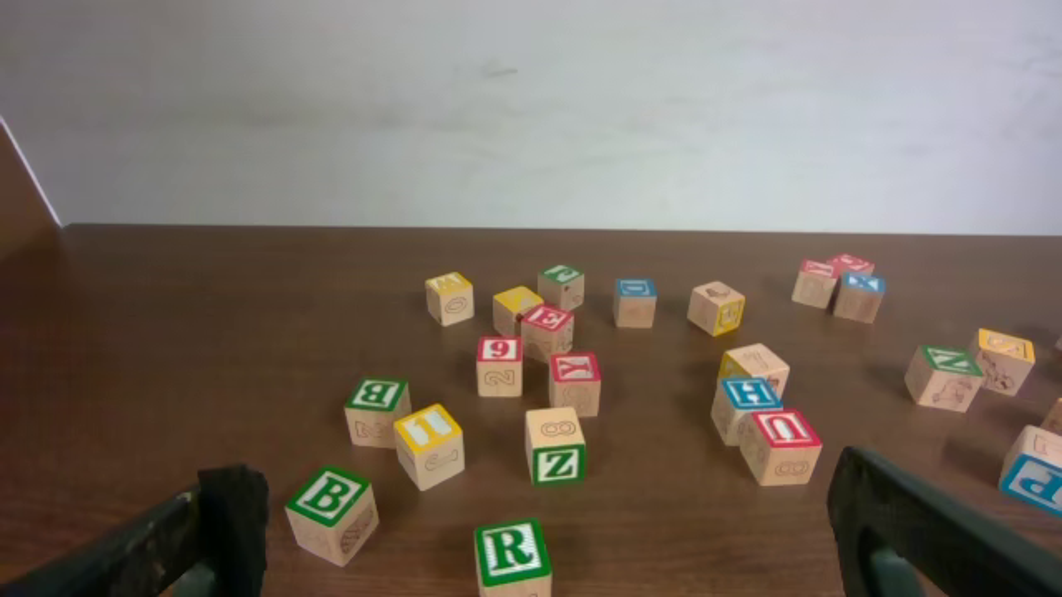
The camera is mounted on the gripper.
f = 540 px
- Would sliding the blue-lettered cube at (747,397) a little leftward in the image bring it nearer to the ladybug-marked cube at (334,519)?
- yes
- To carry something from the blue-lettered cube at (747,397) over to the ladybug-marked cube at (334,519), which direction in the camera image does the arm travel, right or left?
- left
